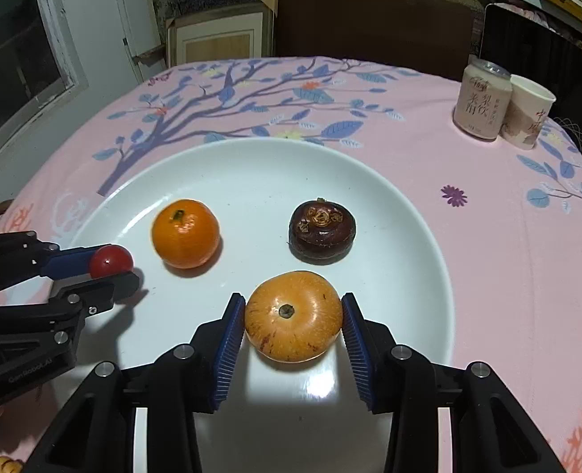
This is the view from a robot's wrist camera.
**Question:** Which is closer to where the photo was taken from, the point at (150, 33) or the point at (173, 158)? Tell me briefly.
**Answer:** The point at (173, 158), by the look of it.

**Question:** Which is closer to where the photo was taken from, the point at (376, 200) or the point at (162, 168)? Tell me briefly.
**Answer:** The point at (376, 200), by the look of it.

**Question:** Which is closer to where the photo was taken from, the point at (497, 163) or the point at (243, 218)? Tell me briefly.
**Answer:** The point at (243, 218), by the look of it.

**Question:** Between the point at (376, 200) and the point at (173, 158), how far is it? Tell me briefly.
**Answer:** approx 165 mm

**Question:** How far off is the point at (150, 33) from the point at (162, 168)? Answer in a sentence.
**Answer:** It comes to 1493 mm.

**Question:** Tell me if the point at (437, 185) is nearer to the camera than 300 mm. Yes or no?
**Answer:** Yes

